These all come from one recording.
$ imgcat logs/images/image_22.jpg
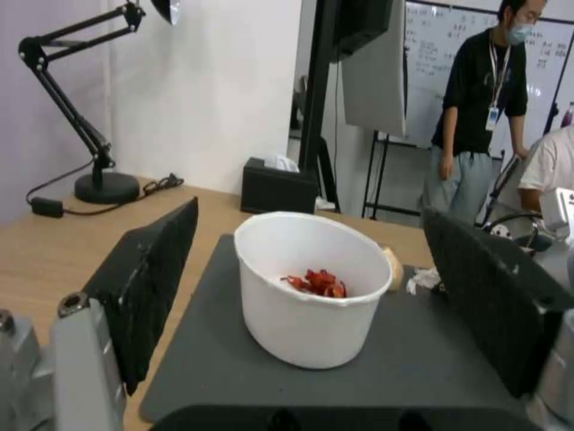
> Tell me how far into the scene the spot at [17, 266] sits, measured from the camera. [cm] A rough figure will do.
about 45 cm
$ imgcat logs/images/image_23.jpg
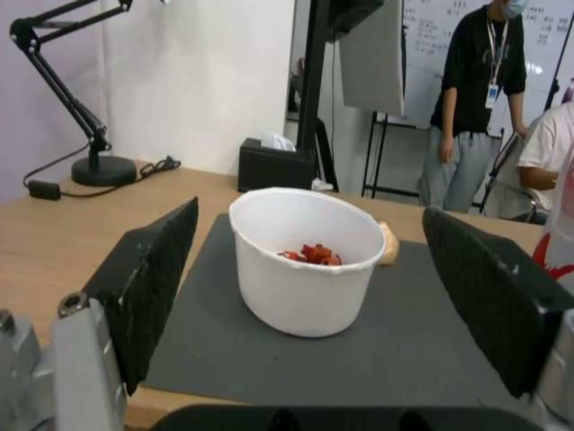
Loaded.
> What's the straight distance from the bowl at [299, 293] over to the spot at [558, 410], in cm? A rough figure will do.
about 28 cm
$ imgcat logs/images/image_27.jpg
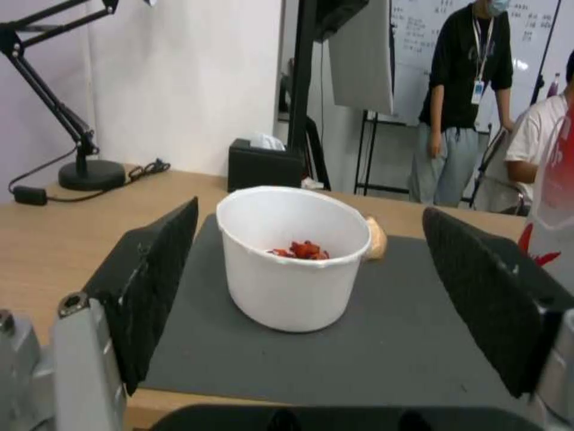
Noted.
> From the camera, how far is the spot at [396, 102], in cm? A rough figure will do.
about 276 cm
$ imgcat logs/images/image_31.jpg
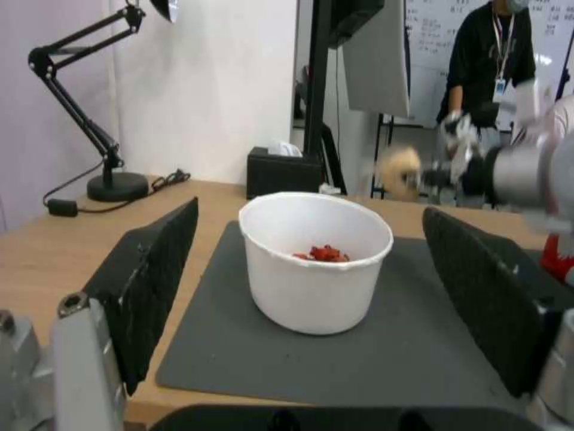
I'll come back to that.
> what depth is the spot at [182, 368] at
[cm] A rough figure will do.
about 33 cm
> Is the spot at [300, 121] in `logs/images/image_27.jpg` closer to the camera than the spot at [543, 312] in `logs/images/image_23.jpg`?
no
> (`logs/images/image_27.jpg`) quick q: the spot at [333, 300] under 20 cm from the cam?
no
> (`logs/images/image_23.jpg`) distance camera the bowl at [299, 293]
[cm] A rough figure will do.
about 35 cm
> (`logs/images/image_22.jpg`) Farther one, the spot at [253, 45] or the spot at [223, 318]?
the spot at [253, 45]
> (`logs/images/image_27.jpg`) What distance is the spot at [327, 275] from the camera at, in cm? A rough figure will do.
about 35 cm
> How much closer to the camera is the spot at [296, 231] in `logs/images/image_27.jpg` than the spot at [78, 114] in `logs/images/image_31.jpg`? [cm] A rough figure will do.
18 cm
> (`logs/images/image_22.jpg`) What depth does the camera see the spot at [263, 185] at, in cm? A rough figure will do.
about 76 cm
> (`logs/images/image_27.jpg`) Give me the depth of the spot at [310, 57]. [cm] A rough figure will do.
about 94 cm
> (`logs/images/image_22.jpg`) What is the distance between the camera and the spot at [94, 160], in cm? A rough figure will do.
about 71 cm
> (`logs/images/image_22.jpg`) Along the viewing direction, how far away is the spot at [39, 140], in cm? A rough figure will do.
about 85 cm
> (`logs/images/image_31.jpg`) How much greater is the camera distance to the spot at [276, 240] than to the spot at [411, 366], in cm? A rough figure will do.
about 17 cm
